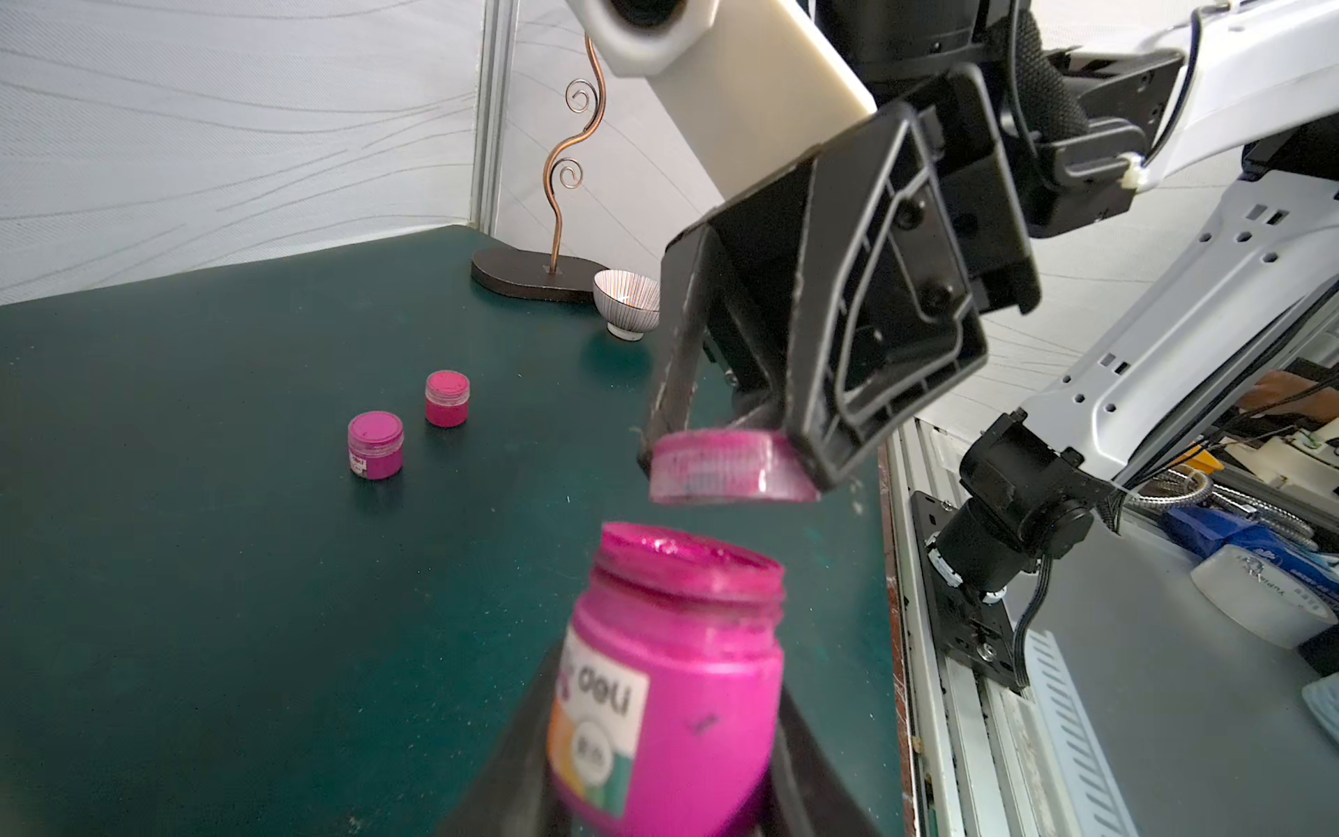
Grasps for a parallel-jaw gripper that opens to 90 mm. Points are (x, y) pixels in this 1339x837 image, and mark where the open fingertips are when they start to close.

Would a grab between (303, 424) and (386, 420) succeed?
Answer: No

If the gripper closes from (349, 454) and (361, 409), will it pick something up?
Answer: No

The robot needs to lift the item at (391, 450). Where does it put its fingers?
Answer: [[332, 461], [418, 455]]

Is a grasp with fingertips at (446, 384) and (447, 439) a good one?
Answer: Yes

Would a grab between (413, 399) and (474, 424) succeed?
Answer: Yes

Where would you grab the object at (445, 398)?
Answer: [[416, 408], [474, 415]]

